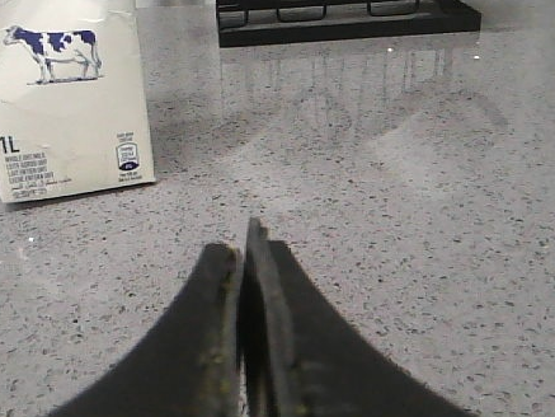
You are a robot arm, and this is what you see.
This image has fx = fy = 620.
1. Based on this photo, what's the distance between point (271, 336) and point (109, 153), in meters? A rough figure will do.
about 0.24 meters
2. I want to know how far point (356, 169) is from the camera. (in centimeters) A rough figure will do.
about 33 centimeters
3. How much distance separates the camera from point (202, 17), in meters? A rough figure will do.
about 0.63 meters
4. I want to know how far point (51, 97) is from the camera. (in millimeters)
about 276 millimeters
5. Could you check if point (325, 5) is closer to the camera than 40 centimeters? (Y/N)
N
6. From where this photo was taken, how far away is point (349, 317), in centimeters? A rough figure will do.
about 23 centimeters
